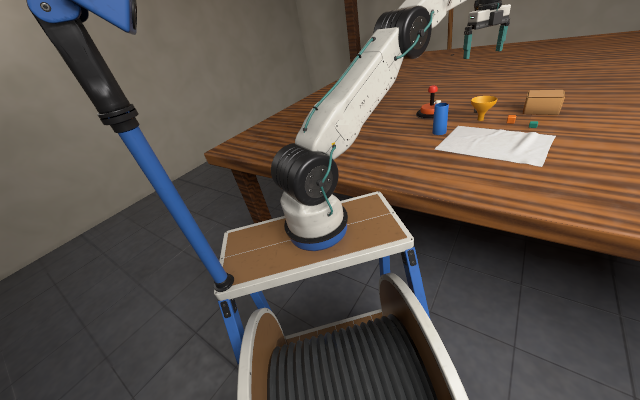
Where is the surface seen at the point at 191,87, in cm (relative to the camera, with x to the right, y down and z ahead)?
(-155.6, -136.3, 318.1)

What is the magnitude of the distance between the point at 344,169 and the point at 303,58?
168.59 inches

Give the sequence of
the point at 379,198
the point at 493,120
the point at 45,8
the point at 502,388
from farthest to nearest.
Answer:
the point at 493,120, the point at 502,388, the point at 379,198, the point at 45,8

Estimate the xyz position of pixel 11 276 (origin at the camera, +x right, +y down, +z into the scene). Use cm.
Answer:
(-264.1, 65.5, 224.9)

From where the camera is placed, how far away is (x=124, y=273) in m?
2.02

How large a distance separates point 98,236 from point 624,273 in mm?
3846

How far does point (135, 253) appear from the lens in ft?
7.20

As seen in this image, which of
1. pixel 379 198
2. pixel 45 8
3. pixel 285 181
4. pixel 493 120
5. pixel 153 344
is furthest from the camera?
pixel 153 344

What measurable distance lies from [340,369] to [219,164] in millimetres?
1254

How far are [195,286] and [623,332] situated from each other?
224.4 cm

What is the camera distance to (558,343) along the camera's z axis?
1.14 meters

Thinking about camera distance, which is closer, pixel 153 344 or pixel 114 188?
pixel 153 344

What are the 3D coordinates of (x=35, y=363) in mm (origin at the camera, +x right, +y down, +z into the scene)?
(-1652, 949, 1525)

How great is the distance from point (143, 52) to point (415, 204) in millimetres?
3209

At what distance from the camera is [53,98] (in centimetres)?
226.2

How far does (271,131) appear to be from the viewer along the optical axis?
1.65 meters

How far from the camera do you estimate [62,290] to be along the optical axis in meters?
1.99

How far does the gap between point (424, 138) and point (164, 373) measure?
1732 mm

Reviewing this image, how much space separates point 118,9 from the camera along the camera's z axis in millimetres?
330

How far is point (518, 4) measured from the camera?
2880 millimetres

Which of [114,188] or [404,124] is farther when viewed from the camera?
[114,188]

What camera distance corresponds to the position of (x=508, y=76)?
1.68 metres
